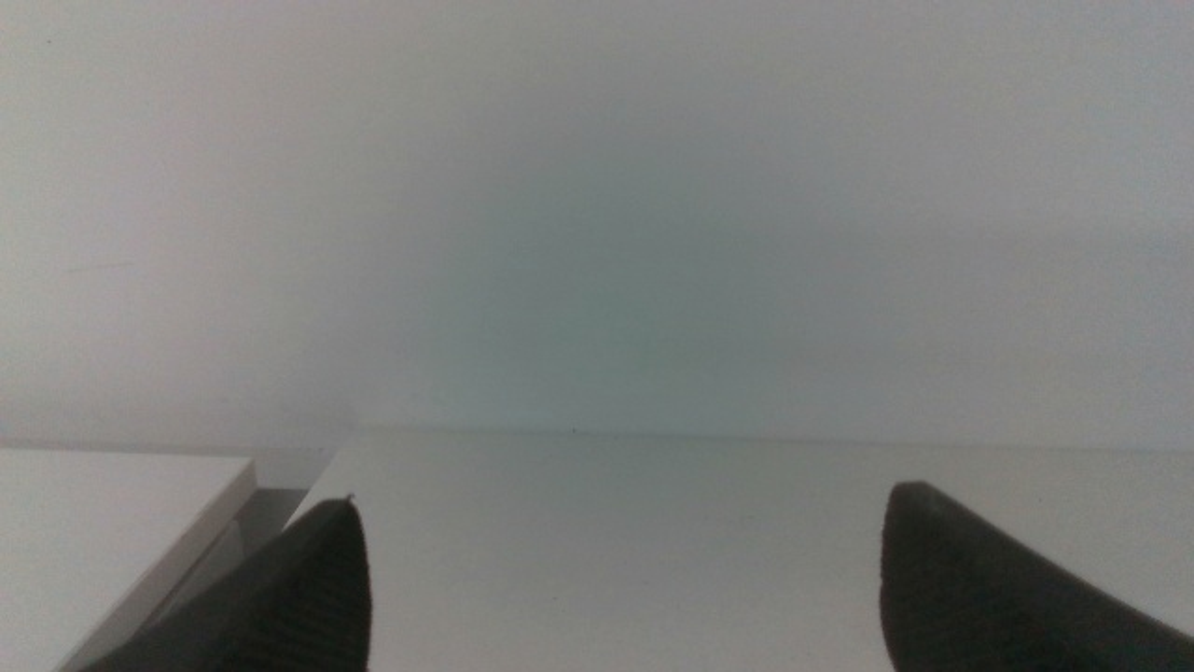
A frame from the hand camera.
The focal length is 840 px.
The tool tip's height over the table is 8.5 inches.
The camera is 11.0 inches above the table.
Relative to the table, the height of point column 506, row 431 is 0.0 inches.
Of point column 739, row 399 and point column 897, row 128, point column 897, row 128 is higher.
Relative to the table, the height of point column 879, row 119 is 9.7 inches.
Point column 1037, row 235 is 6.6 inches above the table.
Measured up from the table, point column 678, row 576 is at 0.0 inches.
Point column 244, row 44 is 11.2 inches above the table.
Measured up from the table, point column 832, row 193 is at 7.7 inches.
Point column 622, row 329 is 3.5 inches above the table.
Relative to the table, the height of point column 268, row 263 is 5.2 inches.
